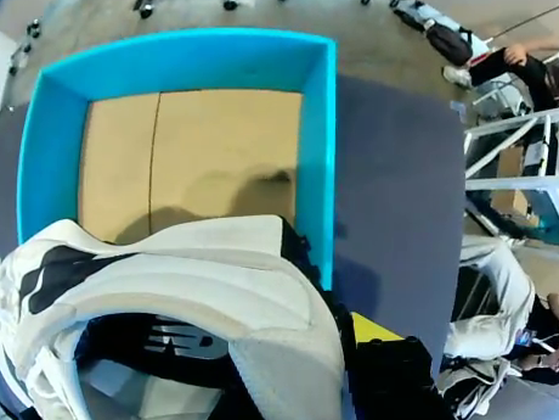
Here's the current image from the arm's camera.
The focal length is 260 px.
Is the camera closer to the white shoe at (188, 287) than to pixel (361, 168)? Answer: yes
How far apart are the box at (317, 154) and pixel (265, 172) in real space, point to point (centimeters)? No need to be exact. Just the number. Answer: 12
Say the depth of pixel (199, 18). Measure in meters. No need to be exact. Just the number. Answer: 1.04
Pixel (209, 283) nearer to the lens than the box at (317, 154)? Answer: yes
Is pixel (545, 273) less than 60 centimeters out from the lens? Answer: no
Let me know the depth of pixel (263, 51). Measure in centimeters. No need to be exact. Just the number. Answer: 24
